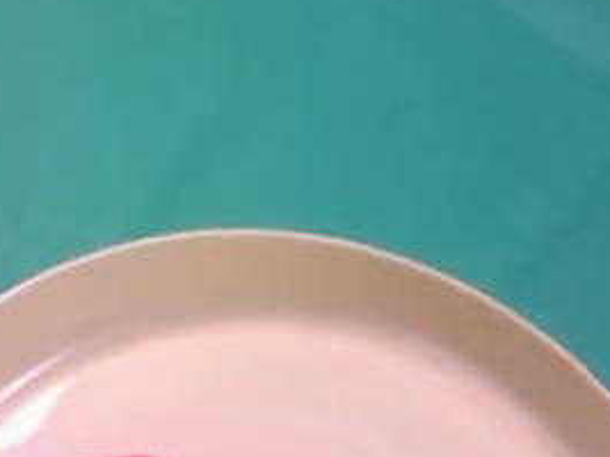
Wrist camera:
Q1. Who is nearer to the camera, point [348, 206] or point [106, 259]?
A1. point [106, 259]

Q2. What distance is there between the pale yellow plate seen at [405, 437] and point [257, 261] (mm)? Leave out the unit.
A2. 53

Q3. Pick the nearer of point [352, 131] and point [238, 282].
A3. point [238, 282]

